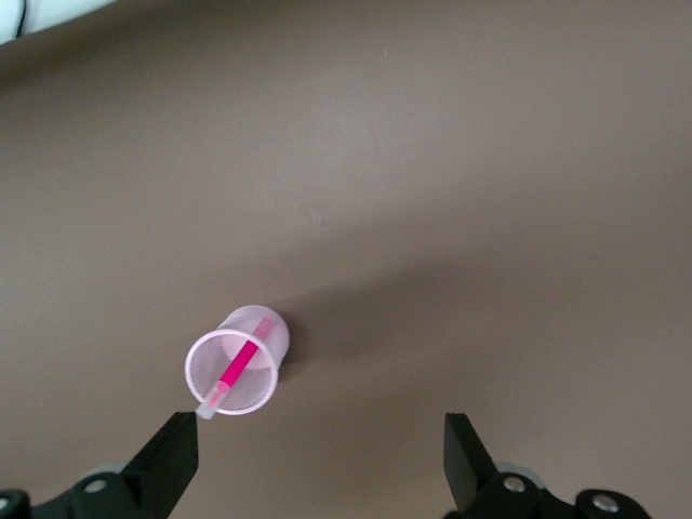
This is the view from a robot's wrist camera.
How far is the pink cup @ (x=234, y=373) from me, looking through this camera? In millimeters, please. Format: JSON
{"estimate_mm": 426}
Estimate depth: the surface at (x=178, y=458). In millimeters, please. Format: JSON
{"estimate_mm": 134}
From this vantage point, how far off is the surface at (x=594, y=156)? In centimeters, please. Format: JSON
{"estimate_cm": 44.9}
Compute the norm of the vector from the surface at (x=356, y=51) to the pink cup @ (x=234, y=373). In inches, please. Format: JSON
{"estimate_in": 14.0}
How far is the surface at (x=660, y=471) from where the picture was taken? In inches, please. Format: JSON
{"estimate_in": 20.7}
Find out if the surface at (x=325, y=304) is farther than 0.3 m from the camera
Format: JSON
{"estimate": true}
